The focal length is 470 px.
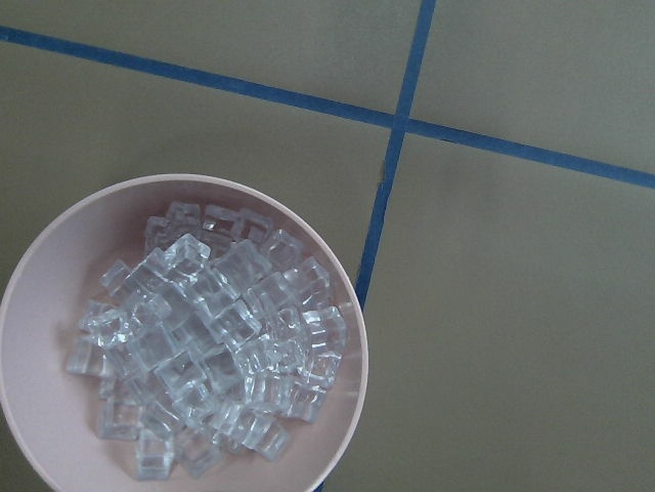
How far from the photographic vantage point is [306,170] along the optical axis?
34.4cm

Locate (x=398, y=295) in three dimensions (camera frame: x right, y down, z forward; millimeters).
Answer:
(52, 38, 349)

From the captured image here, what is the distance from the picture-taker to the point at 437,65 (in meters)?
0.340

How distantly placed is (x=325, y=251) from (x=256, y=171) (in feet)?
0.383

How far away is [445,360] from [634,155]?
204 mm

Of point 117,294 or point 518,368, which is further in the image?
point 518,368

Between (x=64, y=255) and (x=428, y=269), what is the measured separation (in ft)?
0.782

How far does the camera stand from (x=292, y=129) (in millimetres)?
342

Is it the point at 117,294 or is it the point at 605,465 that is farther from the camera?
the point at 605,465

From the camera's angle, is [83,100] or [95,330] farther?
[83,100]

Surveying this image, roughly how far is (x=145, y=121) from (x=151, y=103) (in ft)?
0.046

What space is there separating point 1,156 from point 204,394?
229 millimetres

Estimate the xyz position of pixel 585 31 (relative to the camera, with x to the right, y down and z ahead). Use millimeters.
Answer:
(185, -154, 340)

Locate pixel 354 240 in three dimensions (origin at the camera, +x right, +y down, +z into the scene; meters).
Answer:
(0.019, -0.003, 0.347)

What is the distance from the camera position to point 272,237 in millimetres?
299

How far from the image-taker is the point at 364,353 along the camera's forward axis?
0.831ft

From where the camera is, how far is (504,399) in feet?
1.162

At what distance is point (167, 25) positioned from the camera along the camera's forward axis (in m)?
0.338

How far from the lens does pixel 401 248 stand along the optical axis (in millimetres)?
347

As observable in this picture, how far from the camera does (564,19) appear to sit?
339 mm

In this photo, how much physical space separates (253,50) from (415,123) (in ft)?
0.418
